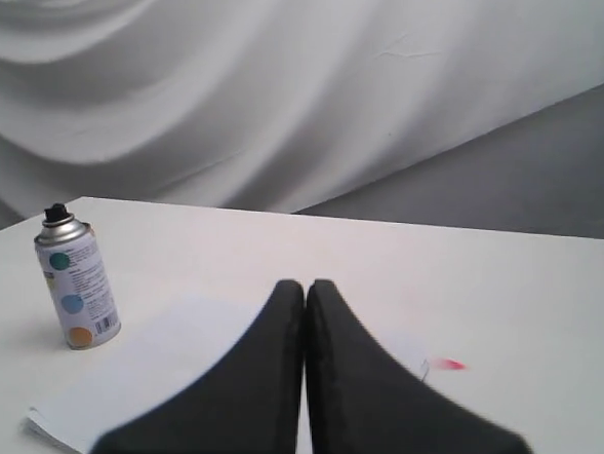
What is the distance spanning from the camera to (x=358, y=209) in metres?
1.080

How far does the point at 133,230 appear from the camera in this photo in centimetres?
87.7

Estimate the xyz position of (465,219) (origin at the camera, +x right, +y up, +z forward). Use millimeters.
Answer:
(308, 15, 963)

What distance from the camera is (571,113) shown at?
2.632ft

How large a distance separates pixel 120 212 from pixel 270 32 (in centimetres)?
46.0

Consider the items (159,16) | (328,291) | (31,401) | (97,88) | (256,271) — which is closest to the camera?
(328,291)

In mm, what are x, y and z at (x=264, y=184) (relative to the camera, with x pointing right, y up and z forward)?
(-86, 97, 1144)

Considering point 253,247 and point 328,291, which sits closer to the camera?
point 328,291

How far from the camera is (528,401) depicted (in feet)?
1.335

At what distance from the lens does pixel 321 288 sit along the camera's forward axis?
0.113m

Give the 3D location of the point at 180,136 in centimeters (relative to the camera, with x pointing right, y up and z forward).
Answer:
(-28.6, 21.4, 118.3)

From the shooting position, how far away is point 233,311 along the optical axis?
0.585 meters

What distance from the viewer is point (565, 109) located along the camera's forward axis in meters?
0.804

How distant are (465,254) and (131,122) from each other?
92.4cm

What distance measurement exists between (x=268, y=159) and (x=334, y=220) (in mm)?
370

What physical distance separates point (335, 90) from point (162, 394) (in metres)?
0.683

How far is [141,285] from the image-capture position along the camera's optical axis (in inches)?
26.84

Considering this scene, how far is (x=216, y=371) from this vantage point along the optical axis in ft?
0.254

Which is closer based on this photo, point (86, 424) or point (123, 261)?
point (86, 424)

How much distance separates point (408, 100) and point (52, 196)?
112.0 cm

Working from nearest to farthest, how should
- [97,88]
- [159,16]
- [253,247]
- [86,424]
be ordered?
[86,424]
[253,247]
[159,16]
[97,88]

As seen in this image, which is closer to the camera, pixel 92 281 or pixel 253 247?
pixel 92 281

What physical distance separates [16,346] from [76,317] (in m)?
0.096
